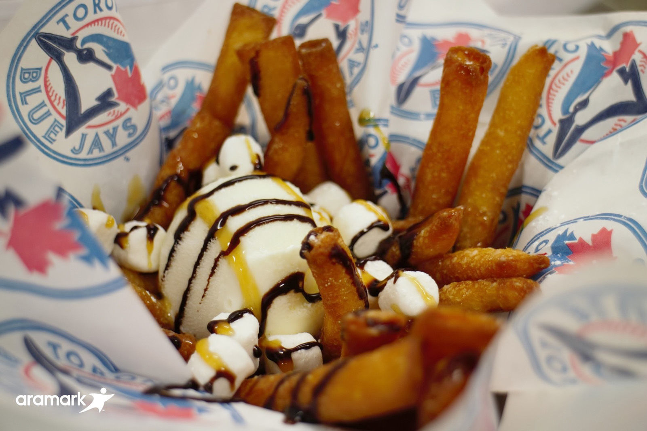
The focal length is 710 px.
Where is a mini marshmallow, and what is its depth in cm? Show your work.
Pixel: (220, 365)
Edges: (197, 342), (240, 384)
Size in the image = √((240 - 197)² + (384 - 342)²) = 60 px
Real size ≈ 1.8 cm
Distance from the camera = focal length × real size / size in the image = 710 × 1.8 / 60 = 21.3 cm
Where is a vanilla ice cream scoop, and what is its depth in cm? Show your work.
Pixel: (241, 256)
Edges: (203, 188), (282, 333)
Size in the image = √((282 - 203)² + (333 - 188)²) = 165 px
Real size ≈ 5.8 cm
Distance from the camera = focal length × real size / size in the image = 710 × 5.8 / 165 = 25.0 cm
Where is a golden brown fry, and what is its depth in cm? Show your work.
Pixel: (208, 118)
Edges: (158, 223), (259, 13)
Size in the image = √((259 - 158)² + (223 - 13)²) = 233 px
Real size ≈ 9.8 cm
Distance from the camera = focal length × real size / size in the image = 710 × 9.8 / 233 = 29.9 cm
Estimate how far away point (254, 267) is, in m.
0.242
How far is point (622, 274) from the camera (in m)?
0.171
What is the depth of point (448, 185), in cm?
27.5
